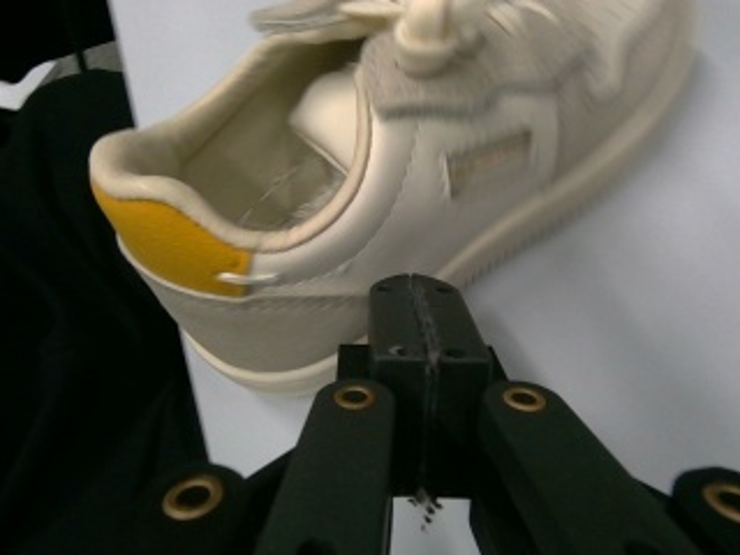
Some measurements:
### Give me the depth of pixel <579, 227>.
It's about 0.138 m away.

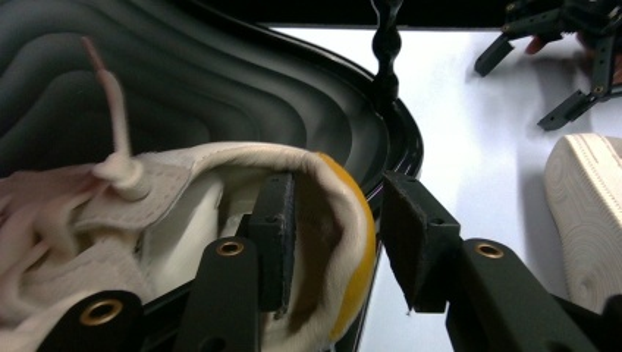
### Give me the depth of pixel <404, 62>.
It's about 0.396 m away.

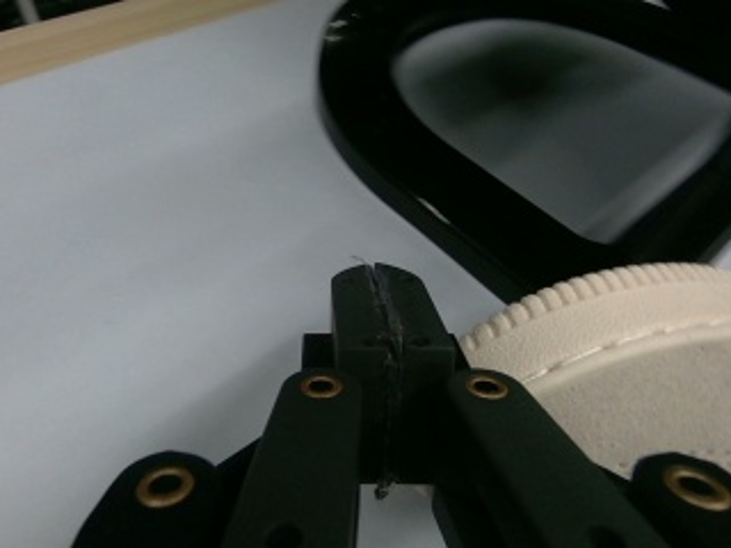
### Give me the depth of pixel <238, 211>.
It's about 0.202 m away.

